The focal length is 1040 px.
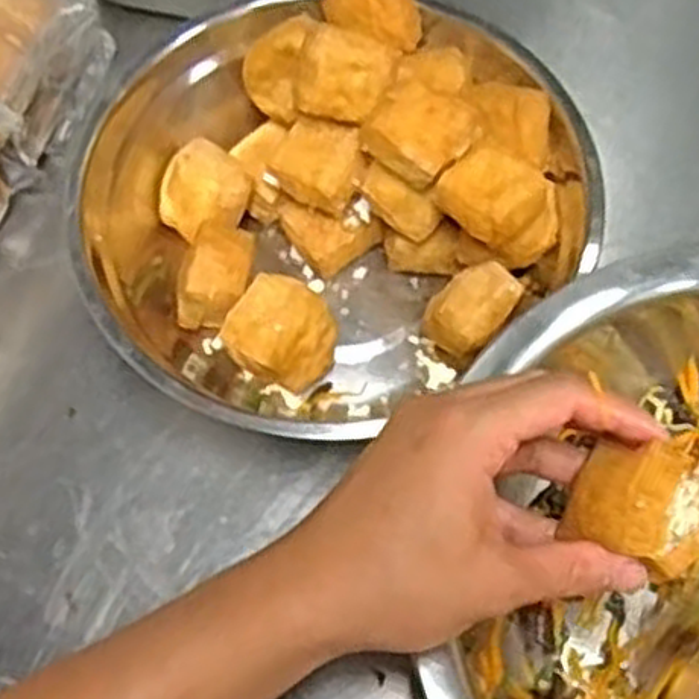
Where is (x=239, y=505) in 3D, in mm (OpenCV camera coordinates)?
(-55, 79, 518)

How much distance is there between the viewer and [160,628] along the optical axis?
0.34m

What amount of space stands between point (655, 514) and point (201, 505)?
24.4 cm

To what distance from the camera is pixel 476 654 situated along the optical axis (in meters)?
0.44

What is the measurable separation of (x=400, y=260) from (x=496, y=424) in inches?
8.92

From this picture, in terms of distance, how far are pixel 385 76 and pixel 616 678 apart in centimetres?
31.4

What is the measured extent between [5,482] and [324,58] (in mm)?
269

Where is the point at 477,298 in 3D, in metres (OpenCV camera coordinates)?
(0.065, -0.025, 0.523)

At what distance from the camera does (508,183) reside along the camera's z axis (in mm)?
498

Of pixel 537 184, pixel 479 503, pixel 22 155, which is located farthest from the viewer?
pixel 22 155

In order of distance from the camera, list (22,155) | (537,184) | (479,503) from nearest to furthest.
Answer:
(479,503) → (537,184) → (22,155)

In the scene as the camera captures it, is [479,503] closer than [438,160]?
Yes

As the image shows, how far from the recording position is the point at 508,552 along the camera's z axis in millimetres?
357

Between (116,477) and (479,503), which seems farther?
(116,477)

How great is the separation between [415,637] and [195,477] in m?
0.21

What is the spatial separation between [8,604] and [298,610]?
0.731 ft

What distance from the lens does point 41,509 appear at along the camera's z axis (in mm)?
522

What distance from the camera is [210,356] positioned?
1.851 ft

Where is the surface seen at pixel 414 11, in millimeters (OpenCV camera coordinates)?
(34, -177, 558)

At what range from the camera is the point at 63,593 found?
502 millimetres

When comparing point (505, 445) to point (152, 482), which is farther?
point (152, 482)

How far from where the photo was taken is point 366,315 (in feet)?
1.87

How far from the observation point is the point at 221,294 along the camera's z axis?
52.7 centimetres
